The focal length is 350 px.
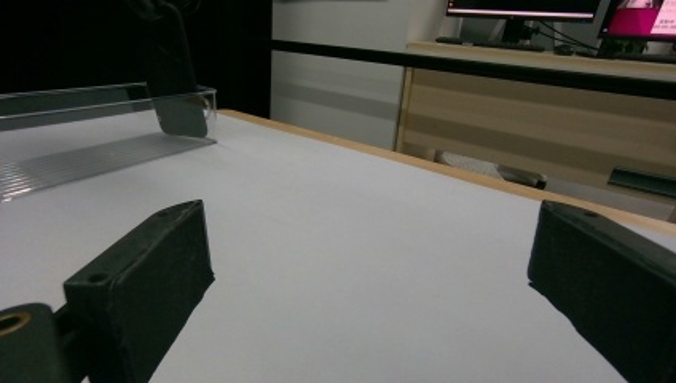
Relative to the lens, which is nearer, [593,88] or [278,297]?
[278,297]

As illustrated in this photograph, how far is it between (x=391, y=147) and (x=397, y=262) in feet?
4.447

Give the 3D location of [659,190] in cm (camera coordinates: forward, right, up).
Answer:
(112.1, 104.8, 0.1)

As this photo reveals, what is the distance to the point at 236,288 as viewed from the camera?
23.1 centimetres

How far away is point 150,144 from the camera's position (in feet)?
1.362

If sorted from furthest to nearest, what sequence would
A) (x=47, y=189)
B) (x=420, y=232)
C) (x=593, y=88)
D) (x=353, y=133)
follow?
(x=353, y=133), (x=593, y=88), (x=47, y=189), (x=420, y=232)

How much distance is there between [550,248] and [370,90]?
1.537 meters

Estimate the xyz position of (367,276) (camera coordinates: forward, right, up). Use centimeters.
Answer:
(25.0, 2.2, -6.2)

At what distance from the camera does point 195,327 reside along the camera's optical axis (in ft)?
0.655

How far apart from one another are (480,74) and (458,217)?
832 millimetres

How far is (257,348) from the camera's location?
0.189m

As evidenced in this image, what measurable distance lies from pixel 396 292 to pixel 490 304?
0.063 meters

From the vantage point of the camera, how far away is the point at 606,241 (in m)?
0.073

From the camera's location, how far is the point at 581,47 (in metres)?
1.618

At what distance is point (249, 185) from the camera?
375 millimetres

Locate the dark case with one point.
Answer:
(174, 88)

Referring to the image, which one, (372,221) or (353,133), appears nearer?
(372,221)

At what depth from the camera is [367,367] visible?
18.3 cm

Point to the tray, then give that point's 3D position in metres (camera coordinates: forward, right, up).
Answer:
(78, 120), at (0.344, -0.259, 0.071)
